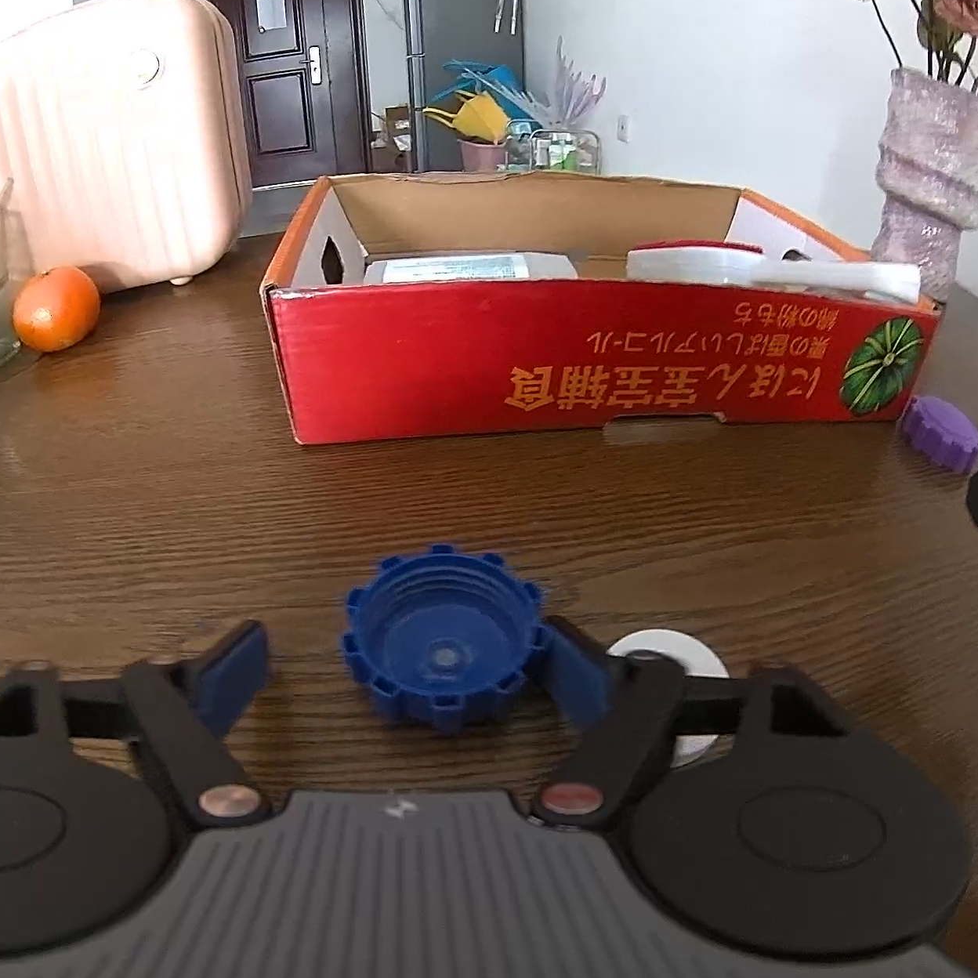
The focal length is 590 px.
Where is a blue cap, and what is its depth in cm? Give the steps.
Pixel: (443, 641)
Endpoints: (349, 621), (542, 657)
Size in pixels = sqrt((542 - 349)^2 + (657 - 621)^2) = 196 px
True size: about 4.9 cm
Distance = focal length * true size / size in pixels = 590 * 4.9 / 196 = 14.8 cm
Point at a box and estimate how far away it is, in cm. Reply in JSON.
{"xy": [417, 358], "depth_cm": 21.4}
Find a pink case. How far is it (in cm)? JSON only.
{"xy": [108, 110], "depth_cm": 30.3}
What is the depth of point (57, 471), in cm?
24.4
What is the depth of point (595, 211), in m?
0.384
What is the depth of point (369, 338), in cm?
20.8
